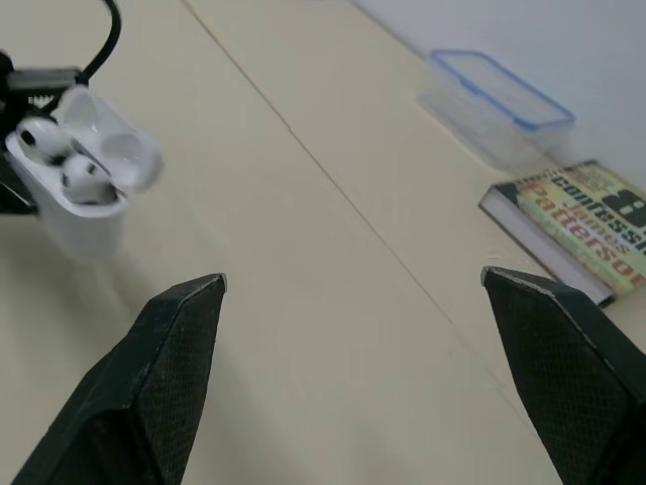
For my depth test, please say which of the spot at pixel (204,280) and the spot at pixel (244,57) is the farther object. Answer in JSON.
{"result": "spot at pixel (244,57)"}
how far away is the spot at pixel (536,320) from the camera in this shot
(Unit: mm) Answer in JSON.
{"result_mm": 77}
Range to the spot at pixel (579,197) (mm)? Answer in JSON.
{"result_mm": 453}
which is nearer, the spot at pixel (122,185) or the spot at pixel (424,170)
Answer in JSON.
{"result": "spot at pixel (122,185)"}
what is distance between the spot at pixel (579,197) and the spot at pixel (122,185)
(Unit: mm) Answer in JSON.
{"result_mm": 487}
